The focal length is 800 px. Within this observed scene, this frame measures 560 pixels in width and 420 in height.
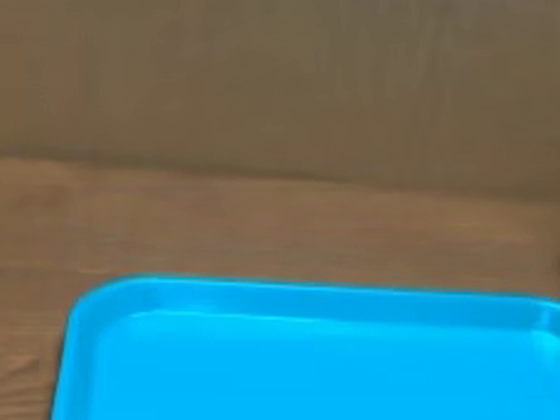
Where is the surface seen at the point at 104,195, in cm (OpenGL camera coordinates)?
(-12.5, 1.0, -55.6)

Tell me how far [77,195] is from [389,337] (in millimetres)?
243

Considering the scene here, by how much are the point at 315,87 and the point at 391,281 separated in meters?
0.177

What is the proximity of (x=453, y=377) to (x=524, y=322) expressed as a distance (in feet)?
0.243

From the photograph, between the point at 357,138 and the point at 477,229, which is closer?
the point at 477,229

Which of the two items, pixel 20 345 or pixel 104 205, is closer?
pixel 20 345

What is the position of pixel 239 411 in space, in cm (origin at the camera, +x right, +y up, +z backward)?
(-1.9, -9.3, -36.3)

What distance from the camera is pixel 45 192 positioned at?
1.798 feet

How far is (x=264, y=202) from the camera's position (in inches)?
22.79

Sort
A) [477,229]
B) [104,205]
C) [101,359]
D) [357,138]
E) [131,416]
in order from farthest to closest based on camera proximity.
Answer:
1. [357,138]
2. [477,229]
3. [104,205]
4. [101,359]
5. [131,416]

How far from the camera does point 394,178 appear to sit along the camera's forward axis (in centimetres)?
64.8

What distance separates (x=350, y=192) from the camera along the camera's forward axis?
2.023 feet

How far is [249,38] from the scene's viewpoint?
0.588 metres

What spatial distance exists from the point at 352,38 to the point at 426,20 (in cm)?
5.2

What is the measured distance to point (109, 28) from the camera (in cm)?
57.2

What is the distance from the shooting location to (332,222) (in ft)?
1.864

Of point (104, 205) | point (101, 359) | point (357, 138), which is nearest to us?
point (101, 359)

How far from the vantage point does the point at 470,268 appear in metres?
0.529

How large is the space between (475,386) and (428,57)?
280 mm

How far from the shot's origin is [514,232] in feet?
1.937

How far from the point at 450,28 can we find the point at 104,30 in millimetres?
246

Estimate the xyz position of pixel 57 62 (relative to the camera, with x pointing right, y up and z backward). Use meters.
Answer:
(-0.164, 0.108, -0.579)
